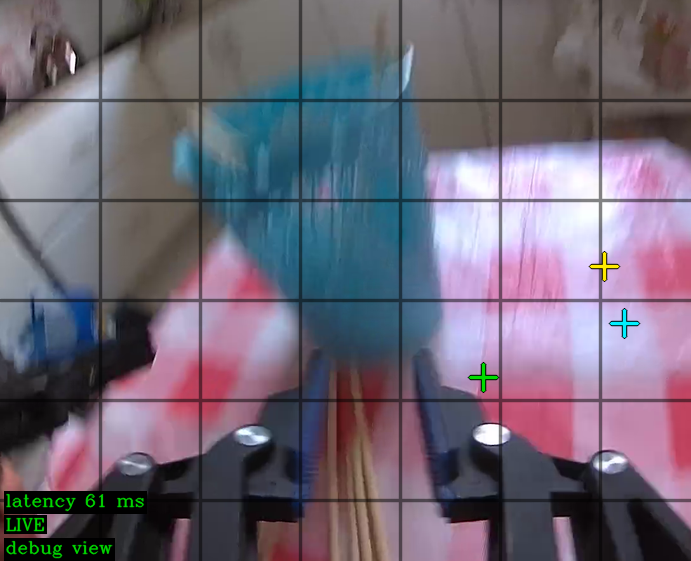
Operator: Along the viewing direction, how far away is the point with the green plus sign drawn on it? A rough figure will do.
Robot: 211 mm
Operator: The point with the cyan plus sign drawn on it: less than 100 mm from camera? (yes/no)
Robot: no
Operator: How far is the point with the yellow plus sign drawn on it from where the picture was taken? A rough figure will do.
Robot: 228 mm
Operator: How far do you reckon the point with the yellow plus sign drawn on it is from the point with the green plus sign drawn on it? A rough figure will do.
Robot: 120 mm
